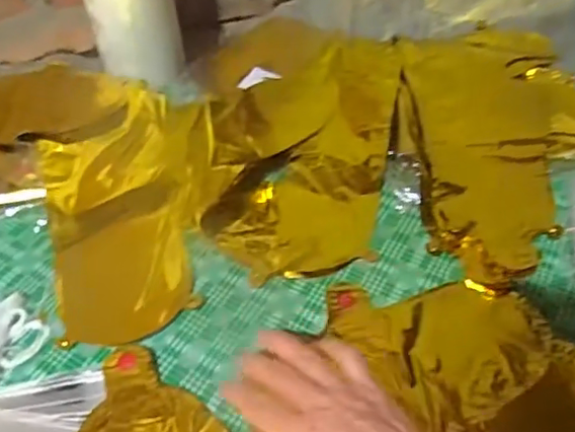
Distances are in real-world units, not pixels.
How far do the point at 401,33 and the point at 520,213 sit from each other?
334mm

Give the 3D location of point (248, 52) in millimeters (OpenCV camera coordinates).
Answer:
(-50, -211, 773)

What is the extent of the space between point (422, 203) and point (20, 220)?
1.320 feet

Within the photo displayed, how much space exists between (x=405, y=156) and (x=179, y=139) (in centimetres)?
24.3

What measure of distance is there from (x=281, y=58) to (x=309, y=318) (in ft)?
1.232

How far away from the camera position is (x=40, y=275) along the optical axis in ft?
1.827

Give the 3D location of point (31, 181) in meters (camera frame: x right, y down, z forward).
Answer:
(-0.262, -0.036, 0.614)

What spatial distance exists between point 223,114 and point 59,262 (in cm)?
24.1

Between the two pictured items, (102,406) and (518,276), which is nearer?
(102,406)

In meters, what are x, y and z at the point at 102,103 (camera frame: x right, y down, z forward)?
(-0.212, -0.129, 0.688)

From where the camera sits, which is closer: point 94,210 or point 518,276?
point 518,276

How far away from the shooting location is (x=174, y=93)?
0.734 metres

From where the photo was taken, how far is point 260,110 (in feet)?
2.239

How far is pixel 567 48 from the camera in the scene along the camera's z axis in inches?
35.63

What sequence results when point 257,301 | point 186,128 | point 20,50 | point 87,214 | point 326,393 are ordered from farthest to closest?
point 20,50 > point 186,128 > point 87,214 > point 257,301 > point 326,393

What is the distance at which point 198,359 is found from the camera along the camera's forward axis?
0.490m

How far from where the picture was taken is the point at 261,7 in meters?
0.880

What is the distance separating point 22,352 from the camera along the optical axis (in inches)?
19.49

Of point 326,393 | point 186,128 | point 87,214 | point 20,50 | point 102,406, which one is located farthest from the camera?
point 20,50

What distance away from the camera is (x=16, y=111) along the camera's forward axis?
27.30 inches

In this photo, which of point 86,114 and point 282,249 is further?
point 86,114

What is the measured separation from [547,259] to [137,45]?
0.517 m

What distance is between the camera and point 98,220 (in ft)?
1.929
